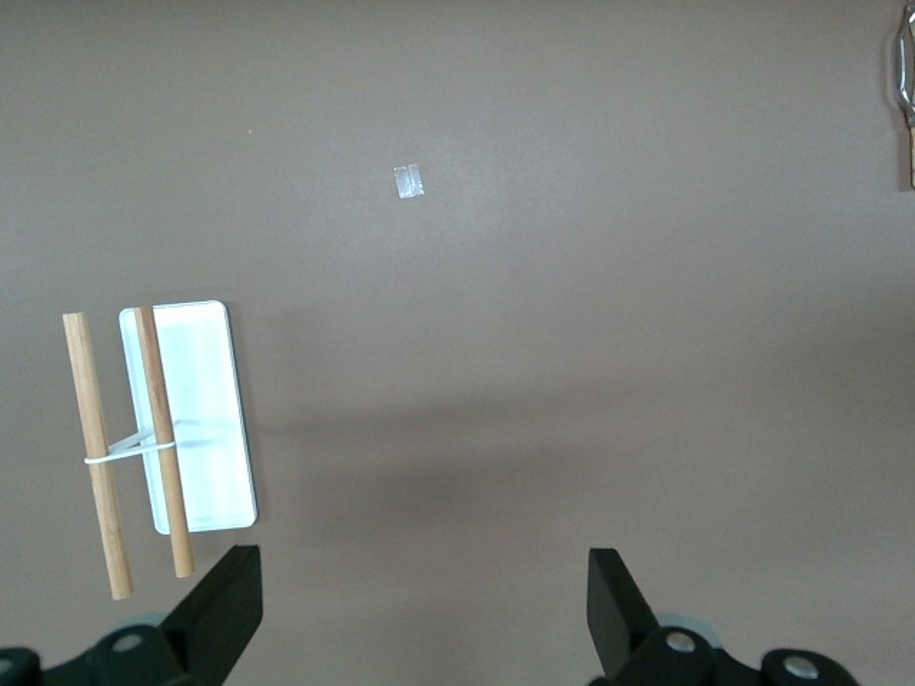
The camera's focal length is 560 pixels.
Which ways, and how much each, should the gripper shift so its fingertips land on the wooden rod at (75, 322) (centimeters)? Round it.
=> 29 centimeters to the left; 6 centimeters up; 27 centimeters forward
